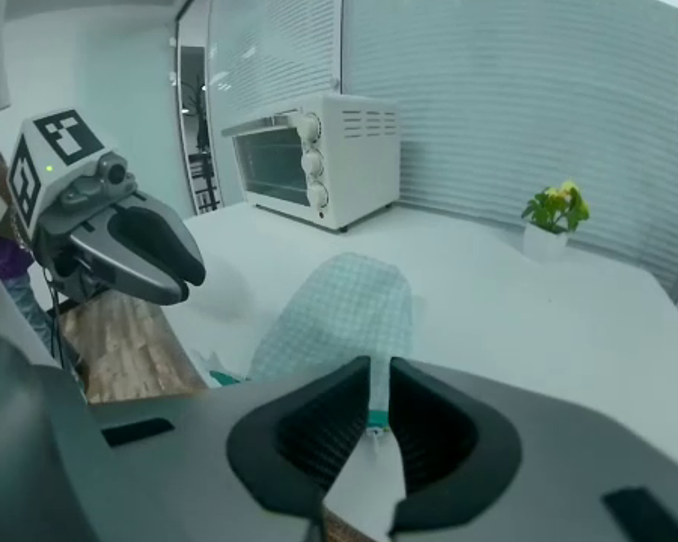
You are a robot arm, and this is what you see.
**Are the camera and point column 351, row 166 separated by more than 20 cm? (Y/N)**
Y

**How far is point column 503, row 66 from where the picture was taken?**
about 30.5 cm

**Of point column 437, row 178 and point column 238, row 158, which one is farther from the camera?**
point column 238, row 158

**At what distance from the camera does point column 481, row 362 appear?**
about 19.3 cm

**How far off is point column 503, row 66 from point column 293, row 244?**
about 61.3 cm

**what depth is point column 293, row 244 at**
about 45.7 cm

**distance camera point column 458, row 210**
about 53.3 cm

